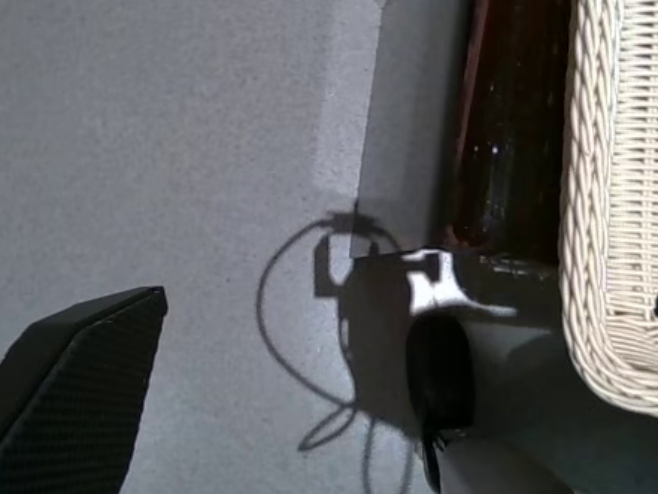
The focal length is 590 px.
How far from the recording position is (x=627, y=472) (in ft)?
1.851

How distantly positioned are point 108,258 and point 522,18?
512 millimetres

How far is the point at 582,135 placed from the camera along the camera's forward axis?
0.752ft

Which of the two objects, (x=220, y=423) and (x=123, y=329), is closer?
(x=123, y=329)

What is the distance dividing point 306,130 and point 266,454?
0.345 m

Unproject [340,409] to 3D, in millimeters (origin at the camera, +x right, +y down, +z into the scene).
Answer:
(13, 170, 609)

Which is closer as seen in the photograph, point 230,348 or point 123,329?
point 123,329

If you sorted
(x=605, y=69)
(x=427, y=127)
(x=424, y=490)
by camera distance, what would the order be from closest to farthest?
(x=605, y=69)
(x=427, y=127)
(x=424, y=490)

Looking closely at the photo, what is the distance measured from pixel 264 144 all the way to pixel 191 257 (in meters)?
0.144

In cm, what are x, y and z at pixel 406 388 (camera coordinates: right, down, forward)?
(8.1, 14.8, 60.7)

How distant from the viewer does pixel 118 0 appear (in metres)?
0.653

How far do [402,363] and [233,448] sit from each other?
0.200 m

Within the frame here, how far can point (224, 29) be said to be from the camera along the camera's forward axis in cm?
63.9

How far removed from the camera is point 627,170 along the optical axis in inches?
10.95

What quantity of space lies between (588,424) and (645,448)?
5.9cm

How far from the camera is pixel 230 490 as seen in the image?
2.020 ft

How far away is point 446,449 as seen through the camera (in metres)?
0.535

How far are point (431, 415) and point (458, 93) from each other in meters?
0.393

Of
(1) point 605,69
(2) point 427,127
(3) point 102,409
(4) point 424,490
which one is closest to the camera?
(3) point 102,409

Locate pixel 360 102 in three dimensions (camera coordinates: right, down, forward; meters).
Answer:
(0.034, -0.154, 0.622)

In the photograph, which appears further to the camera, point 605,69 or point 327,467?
point 327,467

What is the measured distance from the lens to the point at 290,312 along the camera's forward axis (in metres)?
0.619

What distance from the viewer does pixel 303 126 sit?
0.624 meters
